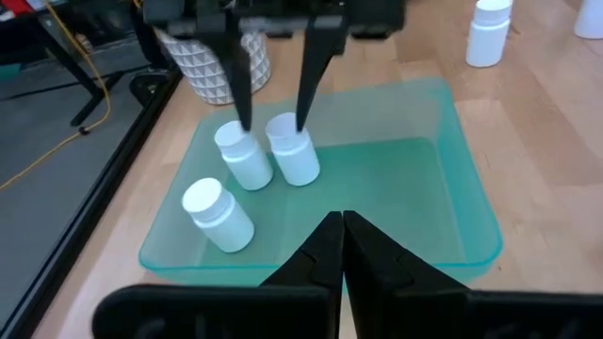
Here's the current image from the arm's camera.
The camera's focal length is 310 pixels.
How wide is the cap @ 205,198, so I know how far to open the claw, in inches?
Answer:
1.3 inches
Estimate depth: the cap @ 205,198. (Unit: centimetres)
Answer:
24.8 centimetres
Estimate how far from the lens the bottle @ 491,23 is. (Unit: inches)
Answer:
13.3 inches
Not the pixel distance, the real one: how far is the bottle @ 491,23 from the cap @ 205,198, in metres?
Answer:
0.356 metres
